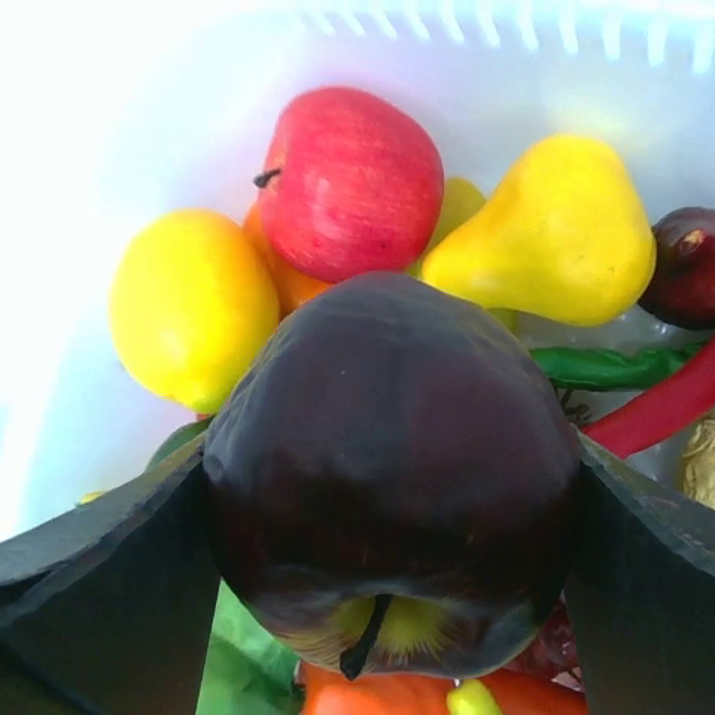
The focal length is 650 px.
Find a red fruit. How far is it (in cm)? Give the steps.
Position in the image: (352, 182)
Edges: (317, 277), (383, 102)
Size in pixels = sqrt((383 - 317)**2 + (277 - 102)**2) = 187 px
Physical size ~ 7.3 cm
Depth = focal length * physical size / size in pixels = 650 * 7.3 / 187 = 25.4 cm
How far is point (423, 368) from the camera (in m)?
0.104
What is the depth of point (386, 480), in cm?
9.7
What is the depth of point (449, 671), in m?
0.120
